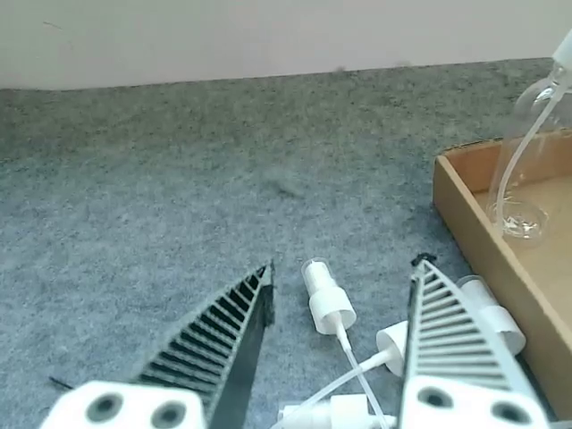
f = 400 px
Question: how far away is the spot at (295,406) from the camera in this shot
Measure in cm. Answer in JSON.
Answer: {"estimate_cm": 18.8}

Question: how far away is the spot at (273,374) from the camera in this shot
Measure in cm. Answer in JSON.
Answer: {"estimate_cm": 21.4}

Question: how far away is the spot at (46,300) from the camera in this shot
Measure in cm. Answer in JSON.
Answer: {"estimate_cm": 27.0}

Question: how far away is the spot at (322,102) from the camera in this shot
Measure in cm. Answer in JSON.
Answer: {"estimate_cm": 39.6}

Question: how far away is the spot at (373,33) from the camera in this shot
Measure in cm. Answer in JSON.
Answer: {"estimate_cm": 40.6}

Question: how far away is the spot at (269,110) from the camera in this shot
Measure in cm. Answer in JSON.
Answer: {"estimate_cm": 39.8}

